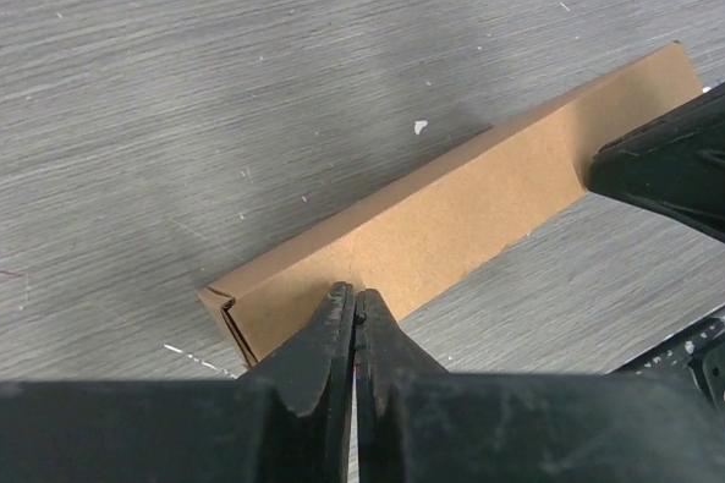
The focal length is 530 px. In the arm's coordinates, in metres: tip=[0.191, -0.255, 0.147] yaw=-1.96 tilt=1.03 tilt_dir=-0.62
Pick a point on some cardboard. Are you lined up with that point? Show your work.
Cardboard: pixel (430, 226)
Going straight down, the gripper lands at: (264, 298)
Offset right in the image ≈ 0.025 m
Offset up in the image ≈ 0.022 m
Image right, in the arm's axes = (cos(yaw), sin(yaw)) = (cos(-1.96), sin(-1.96)) = (-0.379, -0.925)
Image up, in the arm's axes = (-sin(yaw), cos(yaw)) = (0.925, -0.379)
Move = offset right * image right + offset up * image up = 0.025 * (-0.379, -0.925) + 0.022 * (0.925, -0.379) = (0.011, -0.031) m
Goal = tip + move = (0.191, -0.255) + (0.011, -0.031) = (0.202, -0.286) m
Distance to move = sqrt(0.011^2 + (-0.031)^2) = 0.033 m
Lined up (within 0.02 m)? 0.033 >= 0.02, so no
